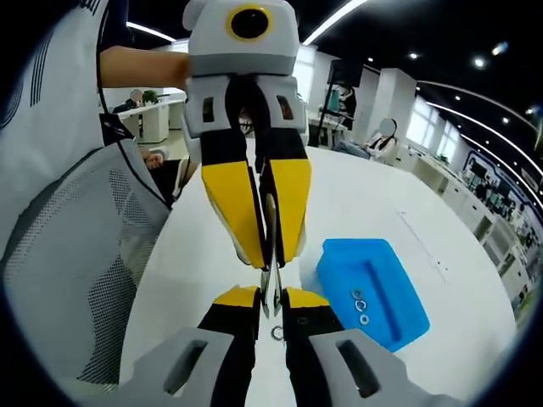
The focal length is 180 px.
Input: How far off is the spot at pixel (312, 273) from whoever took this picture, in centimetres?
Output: 24.4 cm
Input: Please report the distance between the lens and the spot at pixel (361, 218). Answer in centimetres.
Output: 38.0 cm
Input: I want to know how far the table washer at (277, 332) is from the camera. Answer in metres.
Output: 0.166 m
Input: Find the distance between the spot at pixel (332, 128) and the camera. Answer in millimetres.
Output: 2090 mm
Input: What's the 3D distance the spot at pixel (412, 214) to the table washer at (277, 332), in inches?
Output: 21.3 in
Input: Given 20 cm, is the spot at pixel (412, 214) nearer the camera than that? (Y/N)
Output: N
